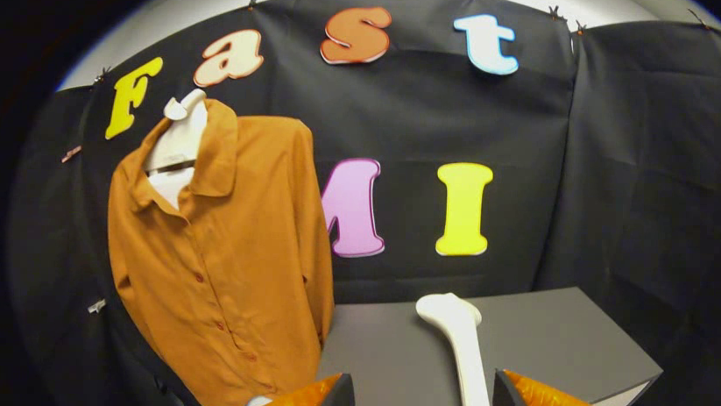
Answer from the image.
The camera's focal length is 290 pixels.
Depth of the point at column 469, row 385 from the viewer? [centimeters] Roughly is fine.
24 centimeters.

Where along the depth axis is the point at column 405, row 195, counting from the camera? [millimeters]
801 millimeters.

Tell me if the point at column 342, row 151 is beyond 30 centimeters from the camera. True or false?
True.

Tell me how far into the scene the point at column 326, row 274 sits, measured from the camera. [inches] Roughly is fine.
16 inches.

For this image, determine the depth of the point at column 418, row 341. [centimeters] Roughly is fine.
39 centimeters.

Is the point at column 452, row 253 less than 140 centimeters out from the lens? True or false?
True.

